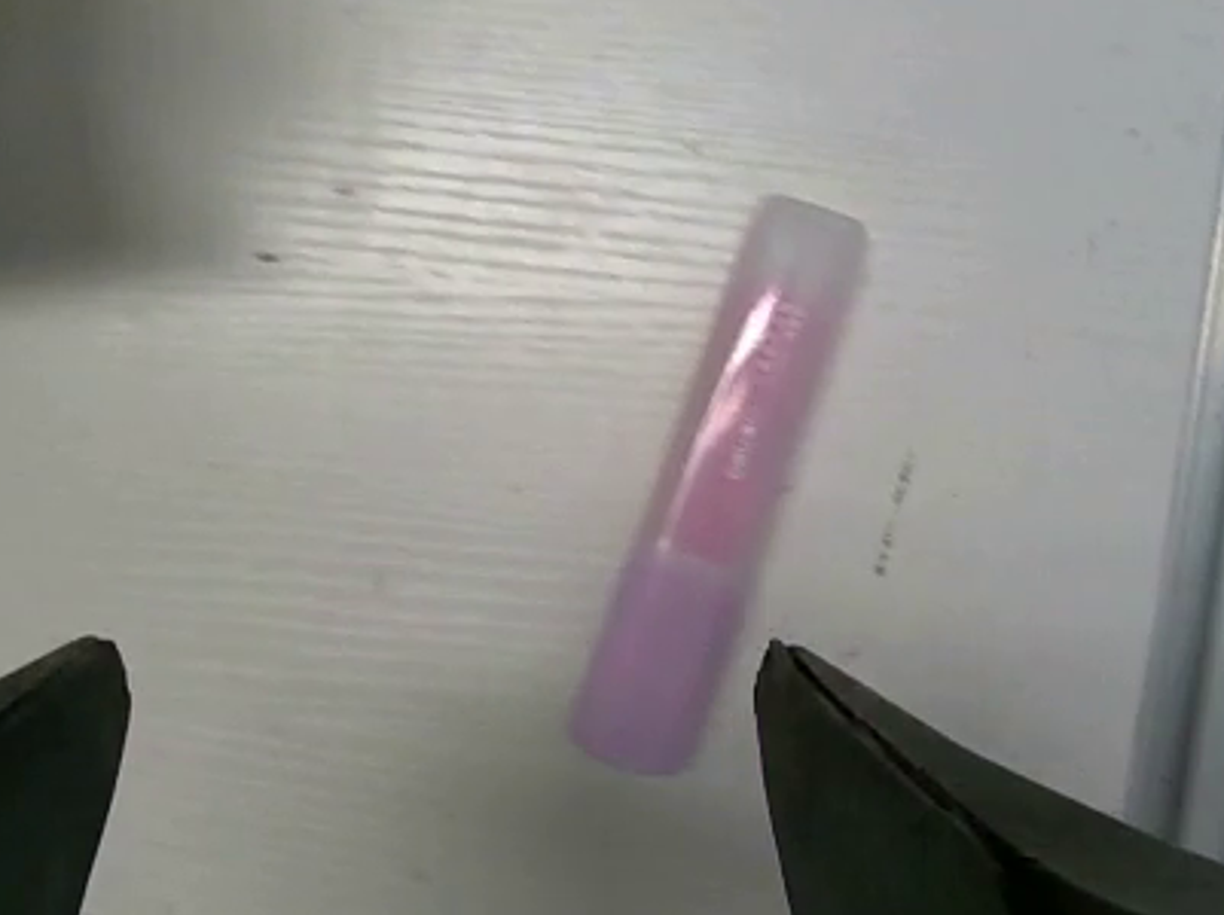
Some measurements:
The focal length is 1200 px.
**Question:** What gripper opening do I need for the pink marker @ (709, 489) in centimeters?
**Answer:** I'd put it at 2.4cm.

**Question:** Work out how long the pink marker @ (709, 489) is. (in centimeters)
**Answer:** That's around 12.0cm.

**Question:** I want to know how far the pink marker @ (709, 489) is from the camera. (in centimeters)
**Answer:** Roughly 23.9cm.

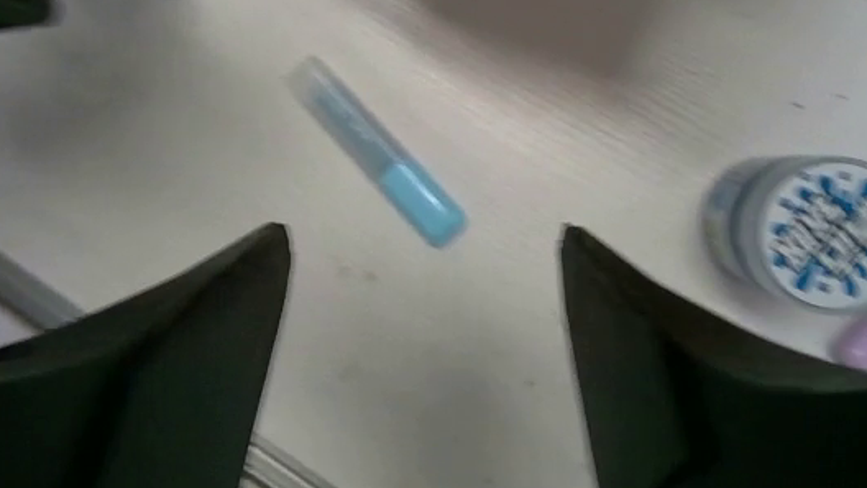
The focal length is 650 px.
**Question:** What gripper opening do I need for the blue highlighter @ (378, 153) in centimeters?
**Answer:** I'd put it at 2.4cm.

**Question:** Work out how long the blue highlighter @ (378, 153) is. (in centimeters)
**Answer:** That's around 12.1cm.

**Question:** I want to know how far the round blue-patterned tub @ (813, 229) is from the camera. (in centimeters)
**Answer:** Roughly 25.5cm.

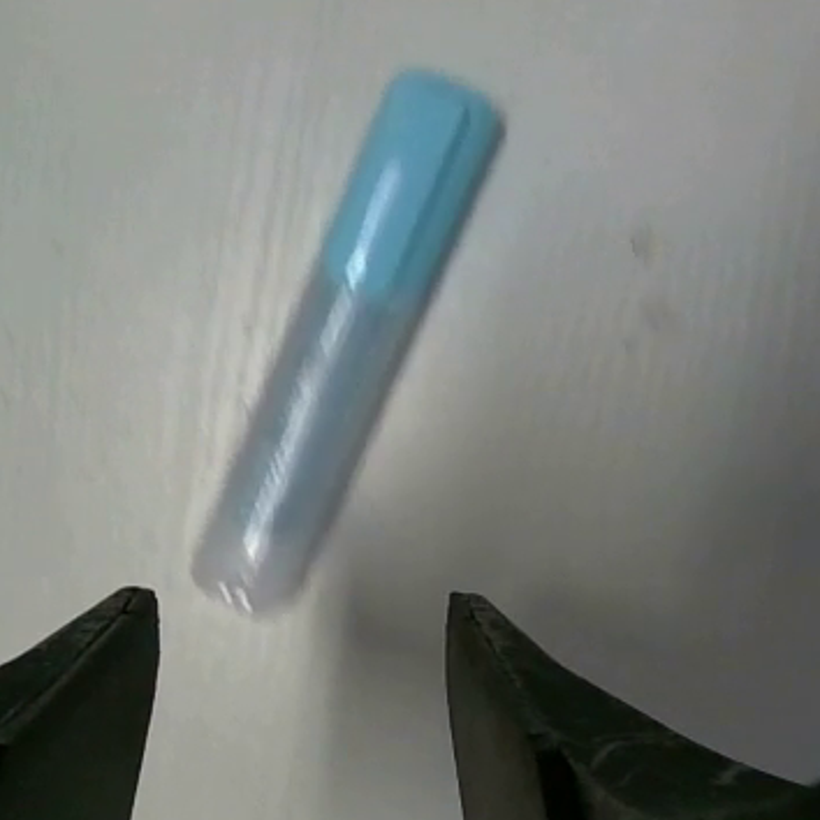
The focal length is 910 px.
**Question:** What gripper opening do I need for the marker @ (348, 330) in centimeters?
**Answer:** I'd put it at 2.6cm.

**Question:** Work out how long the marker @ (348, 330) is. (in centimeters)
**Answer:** That's around 12.1cm.

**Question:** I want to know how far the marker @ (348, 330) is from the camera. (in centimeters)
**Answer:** Roughly 18.8cm.

